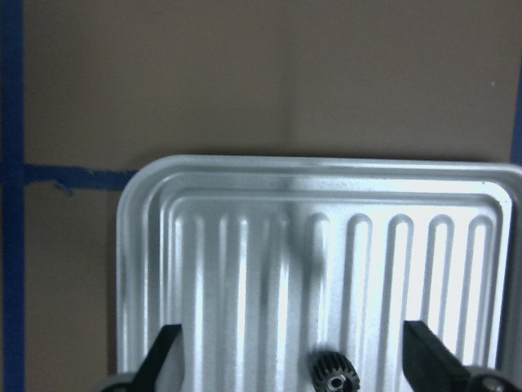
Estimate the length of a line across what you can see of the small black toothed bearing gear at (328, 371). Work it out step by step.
True size ≈ 2.1 cm
Edge pixels: (311, 371), (355, 371)
Apparent size = 355 - 311 = 44 px
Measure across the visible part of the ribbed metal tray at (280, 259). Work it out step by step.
True size ≈ 9.4 cm
Edge pixels: (319, 158), (319, 349)
Apparent size = 349 - 158 = 191 px
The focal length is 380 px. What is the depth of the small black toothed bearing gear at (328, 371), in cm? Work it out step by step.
Depth = focal length × true size / apparent size = 380 × 2.1 / 44 = 18.1 cm
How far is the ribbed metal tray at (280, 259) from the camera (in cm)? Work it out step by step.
Depth = focal length × true size / apparent size = 380 × 9.4 / 191 = 18.7 cm
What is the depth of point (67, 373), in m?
0.18
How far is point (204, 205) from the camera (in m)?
0.18
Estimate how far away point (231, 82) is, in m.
0.17
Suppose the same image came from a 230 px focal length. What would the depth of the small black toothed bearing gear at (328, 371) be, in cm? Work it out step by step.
Depth = focal length × true size / apparent size = 230 × 2.1 / 44 = 11.0 cm
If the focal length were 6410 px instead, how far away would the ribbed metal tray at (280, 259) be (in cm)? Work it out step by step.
Depth = focal length × true size / apparent size = 6410 × 9.4 / 191 = 315.5 cm
